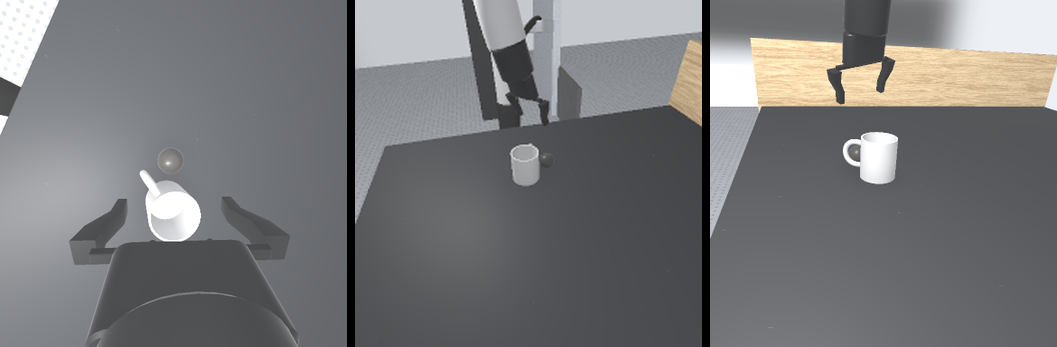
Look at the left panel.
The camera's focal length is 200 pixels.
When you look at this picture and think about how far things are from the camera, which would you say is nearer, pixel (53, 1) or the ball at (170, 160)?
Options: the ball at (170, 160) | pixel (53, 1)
the ball at (170, 160)
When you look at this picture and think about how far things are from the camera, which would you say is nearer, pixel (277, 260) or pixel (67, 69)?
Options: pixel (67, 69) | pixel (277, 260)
pixel (67, 69)
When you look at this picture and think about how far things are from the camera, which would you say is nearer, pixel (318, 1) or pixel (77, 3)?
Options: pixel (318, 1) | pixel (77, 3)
pixel (77, 3)
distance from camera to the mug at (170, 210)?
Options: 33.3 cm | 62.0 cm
33.3 cm
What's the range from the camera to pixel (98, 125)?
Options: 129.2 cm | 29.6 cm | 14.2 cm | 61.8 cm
29.6 cm
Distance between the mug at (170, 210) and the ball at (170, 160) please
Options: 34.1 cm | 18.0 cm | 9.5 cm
9.5 cm
